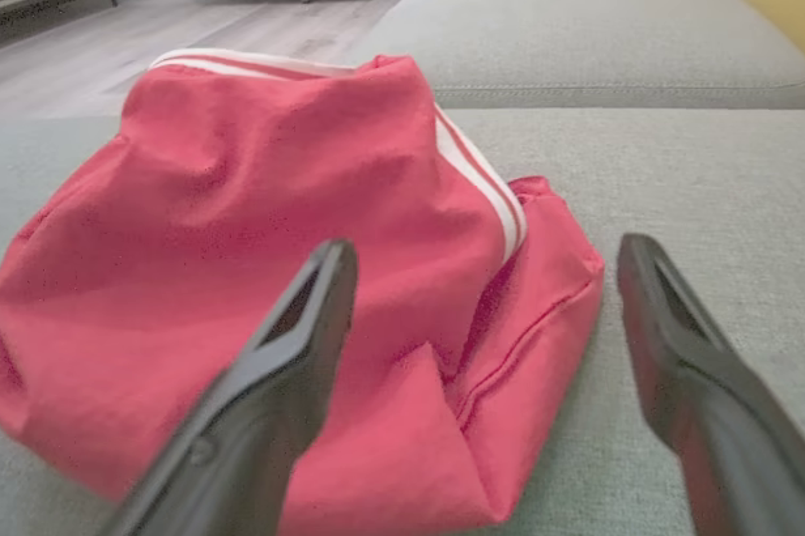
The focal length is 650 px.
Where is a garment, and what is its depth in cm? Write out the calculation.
Pixel: (271, 156)
Opposite edges: (58, 191), (557, 407)
Span in the image = sqrt((557 - 58)^2 + (407 - 191)^2) = 544 px
True span ≈ 17.0 cm
Depth = focal length * true span / span in the image = 650 * 17.0 / 544 = 20.3 cm
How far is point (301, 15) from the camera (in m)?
2.561
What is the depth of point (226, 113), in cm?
20.8
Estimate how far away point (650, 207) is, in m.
0.330
